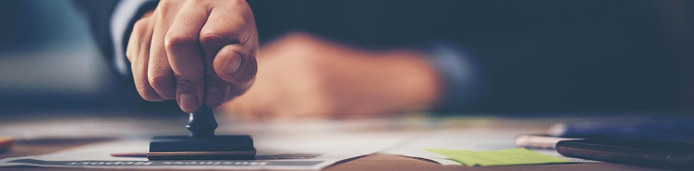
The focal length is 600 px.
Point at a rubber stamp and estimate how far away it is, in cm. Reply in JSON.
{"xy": [201, 142], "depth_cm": 37.0}
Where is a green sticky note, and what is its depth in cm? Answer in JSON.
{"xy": [497, 156], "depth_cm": 37.0}
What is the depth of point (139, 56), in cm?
40.5
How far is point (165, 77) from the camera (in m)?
0.365
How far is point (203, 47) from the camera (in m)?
0.357
